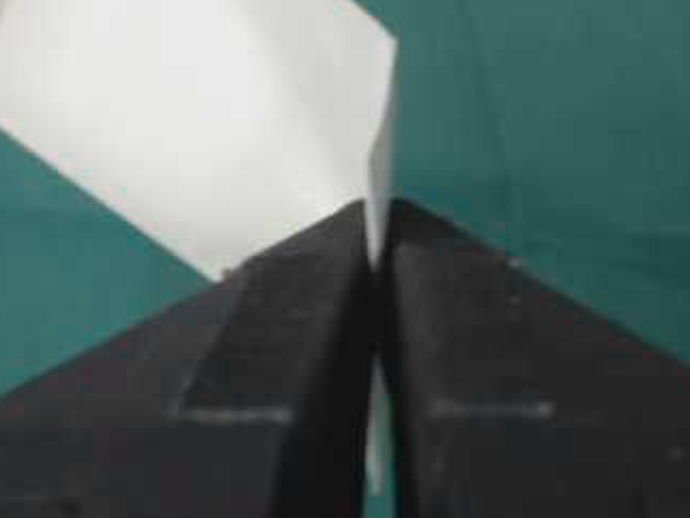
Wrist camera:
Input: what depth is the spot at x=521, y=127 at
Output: about 15.1 inches
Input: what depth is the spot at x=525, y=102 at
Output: about 15.5 inches
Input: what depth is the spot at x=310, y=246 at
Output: about 5.1 inches
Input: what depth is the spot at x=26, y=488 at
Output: about 3.0 inches
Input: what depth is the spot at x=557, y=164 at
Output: about 14.9 inches
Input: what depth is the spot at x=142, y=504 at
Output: about 2.8 inches
